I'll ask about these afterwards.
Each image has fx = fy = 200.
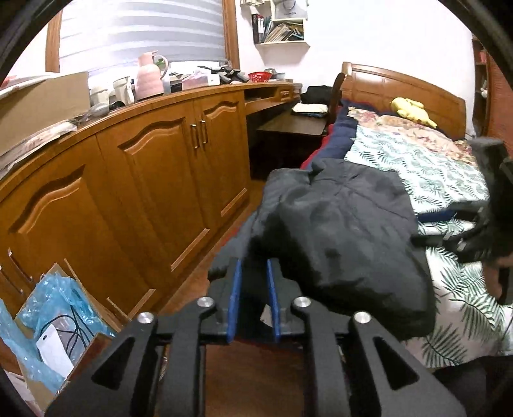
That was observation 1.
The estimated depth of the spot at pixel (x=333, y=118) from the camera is 114.0 cm.
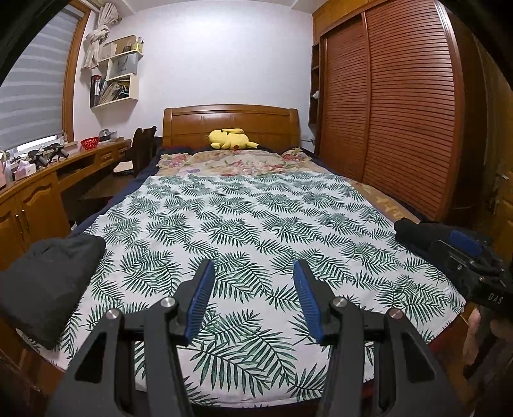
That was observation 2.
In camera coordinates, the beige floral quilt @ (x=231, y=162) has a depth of 157.7 cm.
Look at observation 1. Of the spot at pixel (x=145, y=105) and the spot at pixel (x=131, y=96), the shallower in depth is the spot at pixel (x=145, y=105).
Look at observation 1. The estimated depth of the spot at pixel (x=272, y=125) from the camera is 128.2 cm.
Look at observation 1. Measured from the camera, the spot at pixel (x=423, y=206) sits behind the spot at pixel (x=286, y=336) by 29.8 cm.
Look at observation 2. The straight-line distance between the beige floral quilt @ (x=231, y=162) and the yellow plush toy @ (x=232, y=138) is 32.0 cm.
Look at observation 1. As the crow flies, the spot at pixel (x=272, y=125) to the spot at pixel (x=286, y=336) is 139.3 cm.
